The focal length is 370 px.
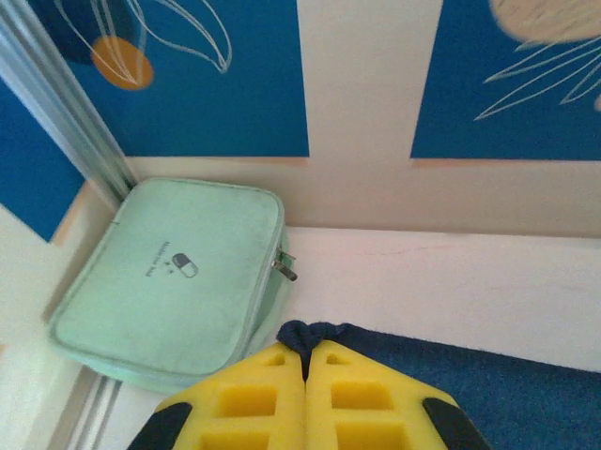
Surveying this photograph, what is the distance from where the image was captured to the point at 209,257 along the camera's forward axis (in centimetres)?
44.2

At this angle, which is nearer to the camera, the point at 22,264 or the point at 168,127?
the point at 22,264

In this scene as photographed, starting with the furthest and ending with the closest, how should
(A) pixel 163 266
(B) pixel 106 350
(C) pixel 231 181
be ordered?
(C) pixel 231 181
(A) pixel 163 266
(B) pixel 106 350

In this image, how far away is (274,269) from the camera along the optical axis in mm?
437

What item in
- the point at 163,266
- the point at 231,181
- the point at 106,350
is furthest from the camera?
the point at 231,181

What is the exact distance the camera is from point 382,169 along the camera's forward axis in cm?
46.8

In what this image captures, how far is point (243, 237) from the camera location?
17.79 inches

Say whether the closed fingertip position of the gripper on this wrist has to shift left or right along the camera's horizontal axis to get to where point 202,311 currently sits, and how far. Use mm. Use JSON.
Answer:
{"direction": "left", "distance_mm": 109}

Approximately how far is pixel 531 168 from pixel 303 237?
308 mm

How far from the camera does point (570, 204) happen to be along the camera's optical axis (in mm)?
485

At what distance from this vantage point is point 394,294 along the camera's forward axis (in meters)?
0.486

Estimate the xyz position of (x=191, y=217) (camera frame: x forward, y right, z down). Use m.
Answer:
(0.476, -0.142, -0.010)

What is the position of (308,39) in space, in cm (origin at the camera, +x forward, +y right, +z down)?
(34.5, 0.7, -17.4)

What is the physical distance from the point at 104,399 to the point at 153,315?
144 millimetres

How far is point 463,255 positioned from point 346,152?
223 millimetres

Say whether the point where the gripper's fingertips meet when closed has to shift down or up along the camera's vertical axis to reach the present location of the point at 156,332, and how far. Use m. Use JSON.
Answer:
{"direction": "down", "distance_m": 0.080}

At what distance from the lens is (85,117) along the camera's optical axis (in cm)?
43.3

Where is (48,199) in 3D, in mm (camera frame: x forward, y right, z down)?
(416, -288, -29)

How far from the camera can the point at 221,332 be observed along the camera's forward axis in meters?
0.384

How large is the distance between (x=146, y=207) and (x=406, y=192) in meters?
0.349

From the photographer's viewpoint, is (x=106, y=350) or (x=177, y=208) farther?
(x=177, y=208)

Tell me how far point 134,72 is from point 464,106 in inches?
13.82

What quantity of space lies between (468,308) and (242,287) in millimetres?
285

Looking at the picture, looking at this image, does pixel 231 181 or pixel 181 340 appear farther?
pixel 231 181

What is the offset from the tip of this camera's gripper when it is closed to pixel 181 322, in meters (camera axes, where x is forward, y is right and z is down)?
(0.302, -0.130, 0.070)

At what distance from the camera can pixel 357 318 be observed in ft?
1.546

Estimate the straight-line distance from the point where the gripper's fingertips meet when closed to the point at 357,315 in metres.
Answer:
0.395
